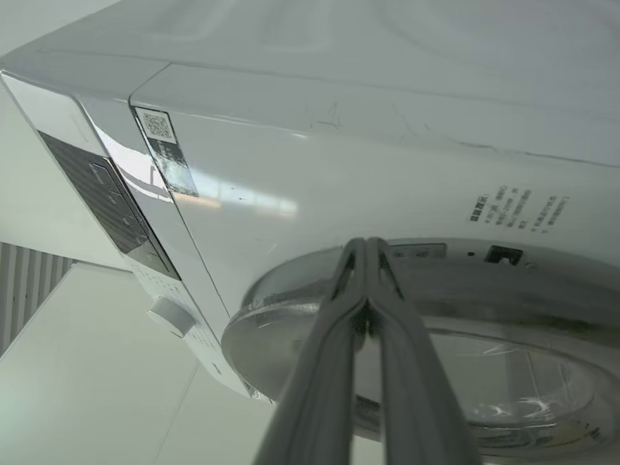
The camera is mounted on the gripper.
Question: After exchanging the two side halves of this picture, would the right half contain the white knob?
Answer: yes

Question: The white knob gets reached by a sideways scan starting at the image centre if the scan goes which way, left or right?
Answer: left

